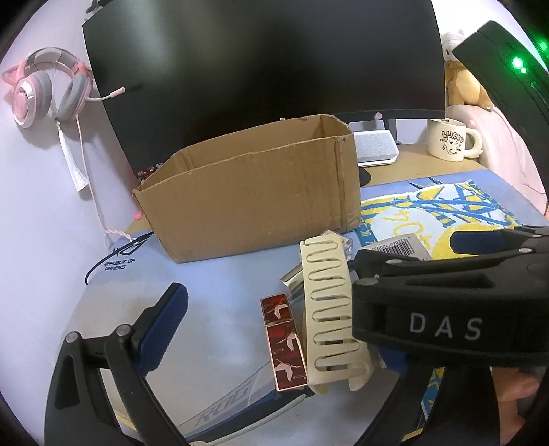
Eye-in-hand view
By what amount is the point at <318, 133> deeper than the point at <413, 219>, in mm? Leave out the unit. 83
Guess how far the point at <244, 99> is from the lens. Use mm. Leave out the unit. 269
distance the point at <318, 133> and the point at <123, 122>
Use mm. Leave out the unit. 326
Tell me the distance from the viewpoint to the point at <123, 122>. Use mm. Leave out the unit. 265
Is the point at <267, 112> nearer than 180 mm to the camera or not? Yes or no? no
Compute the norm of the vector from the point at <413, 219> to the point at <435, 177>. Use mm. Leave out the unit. 146
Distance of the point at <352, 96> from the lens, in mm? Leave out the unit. 267
